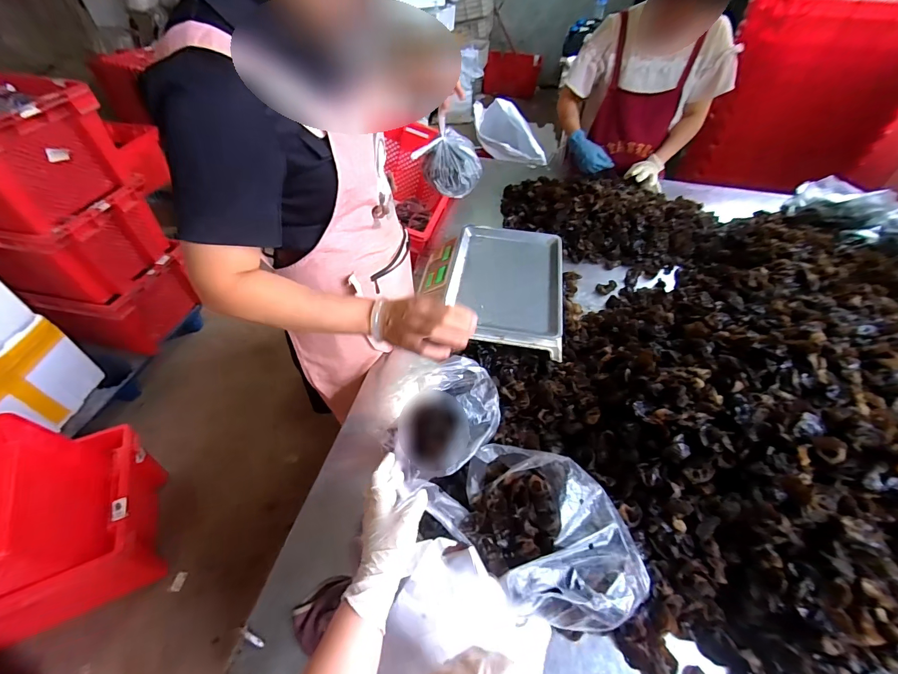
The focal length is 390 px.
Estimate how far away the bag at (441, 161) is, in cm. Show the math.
Opposite edges: (421, 146), (469, 193)
True span ≈ 15.4 cm
Apparent span = sqrt((469 - 421)^2 + (193 - 146)^2) = 67 px
Depth = focal length * true span / apparent span = 390 * 15.4 / 67 = 89.6 cm
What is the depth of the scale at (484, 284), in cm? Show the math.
Opposite edges: (418, 288), (563, 288)
True span ≈ 33.2 cm
Apparent span = 563 - 418 = 145 px
Depth = focal length * true span / apparent span = 390 * 33.2 / 145 = 89.3 cm
